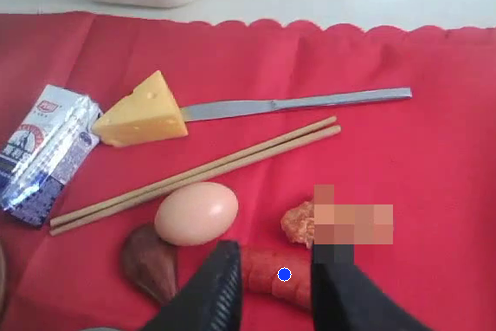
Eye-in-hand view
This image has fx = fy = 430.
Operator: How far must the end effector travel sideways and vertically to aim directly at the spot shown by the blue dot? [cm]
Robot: 0.8 cm to the right, 9.2 cm down.
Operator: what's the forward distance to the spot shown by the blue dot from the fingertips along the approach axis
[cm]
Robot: 12.3 cm.
